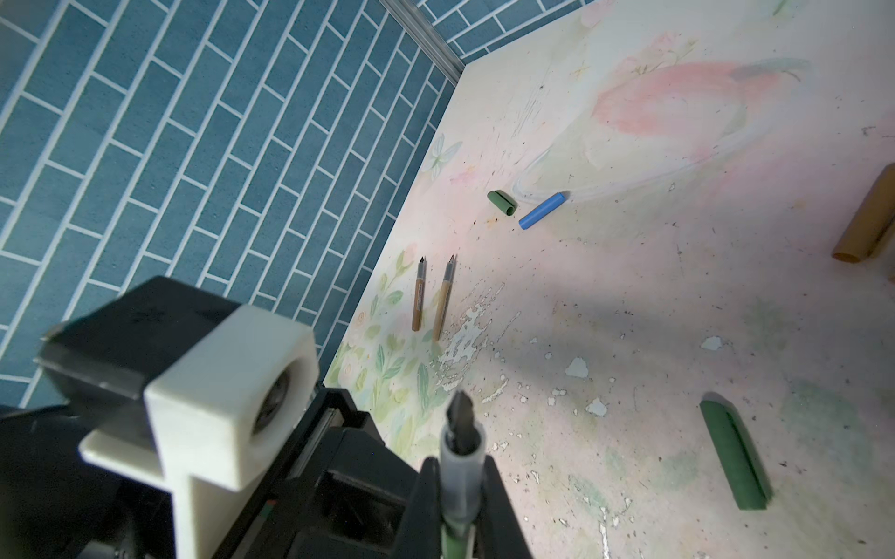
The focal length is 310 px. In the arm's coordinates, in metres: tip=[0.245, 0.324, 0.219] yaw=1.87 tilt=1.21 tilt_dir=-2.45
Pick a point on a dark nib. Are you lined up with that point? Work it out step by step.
Dark nib: pixel (463, 416)
Going straight down, the gripper lands at: (662, 492)
Error right in the image ≈ 0.025 m, after correcting for the viewing angle (in raw pixels, the point is left of the landing spot)
Error up in the image ≈ 0.008 m
Image right, in the arm's axes = (cos(yaw), sin(yaw)) = (cos(1.87), sin(1.87)) = (-0.295, 0.956)
Image up, in the arm's axes = (-sin(yaw), cos(yaw)) = (-0.956, -0.295)
Move = error right · image right + error up · image up = 0.025 · (-0.295, 0.956) + 0.008 · (-0.956, -0.295) = (-0.015, 0.022) m
New position = tip + move = (0.245, 0.324) + (-0.015, 0.022) = (0.230, 0.346) m
Distance to move = √((-0.015)² + 0.022²) = 0.027 m
Lined up (within 0.02 m)? 0.027 ≥ 0.02, so no
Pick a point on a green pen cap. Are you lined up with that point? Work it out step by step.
Green pen cap: pixel (733, 460)
Going straight down, the gripper lands at: (662, 492)
Error right in the image ≈ 0.047 m
Error up in the image ≈ 0.014 m
Image right, in the arm's axes = (cos(yaw), sin(yaw)) = (cos(1.87), sin(1.87)) = (-0.295, 0.956)
Image up, in the arm's axes = (-sin(yaw), cos(yaw)) = (-0.956, -0.295)
Move = error right · image right + error up · image up = 0.047 · (-0.295, 0.956) + 0.014 · (-0.956, -0.295) = (-0.027, 0.041) m
New position = tip + move = (0.245, 0.324) + (-0.027, 0.041) = (0.218, 0.365) m
Distance to move = √((-0.027)² + 0.041²) = 0.049 m
Lined up (within 0.02 m)? 0.049 ≥ 0.02, so no
